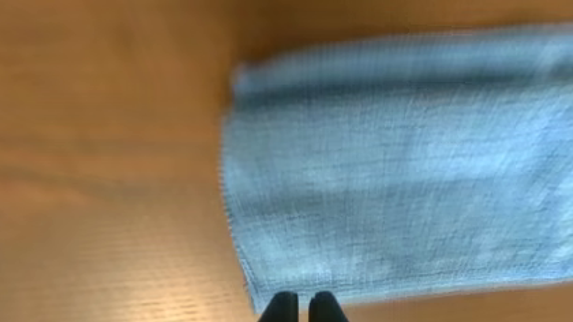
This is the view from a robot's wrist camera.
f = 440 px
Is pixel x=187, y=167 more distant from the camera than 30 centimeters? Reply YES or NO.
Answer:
NO
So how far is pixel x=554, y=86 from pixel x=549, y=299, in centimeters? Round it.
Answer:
Looks like 11 centimeters.
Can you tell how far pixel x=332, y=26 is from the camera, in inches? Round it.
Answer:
Estimated at 8 inches.
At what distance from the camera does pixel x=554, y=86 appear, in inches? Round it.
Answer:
Looks like 9 inches.
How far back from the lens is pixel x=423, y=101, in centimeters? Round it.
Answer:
Approximately 21 centimeters.
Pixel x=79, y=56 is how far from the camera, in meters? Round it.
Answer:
Roughly 0.21 meters.
